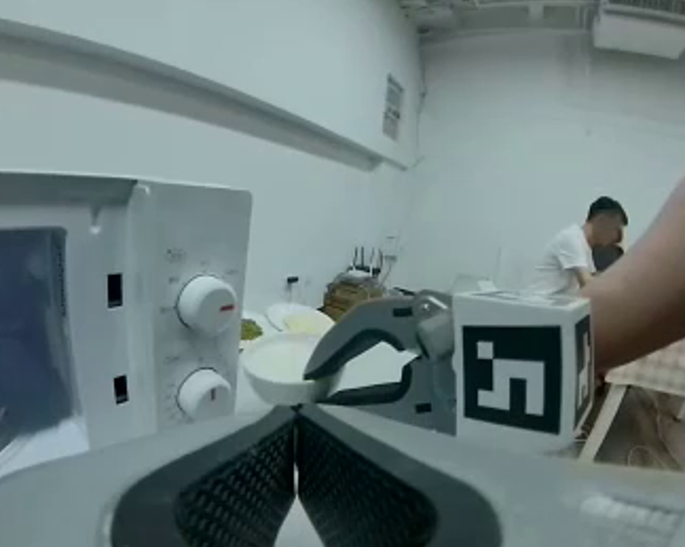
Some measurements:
which of point [309, 252] and point [466, 374] does the camera see from farther away -> point [309, 252]
If you stretched a string from point [278, 237] straight to point [466, 374], how long would it be? -> 2.0 metres
Compute the depth of point [390, 104] in camera coordinates. -> 2.8 metres
Not the pixel distance, the real one: how far is point [36, 15] from point [303, 13]? -> 1.5 metres
What's the camera's distance to point [49, 383]? -> 0.2 metres
Distance of point [278, 237] from the lens? -> 2.1 metres
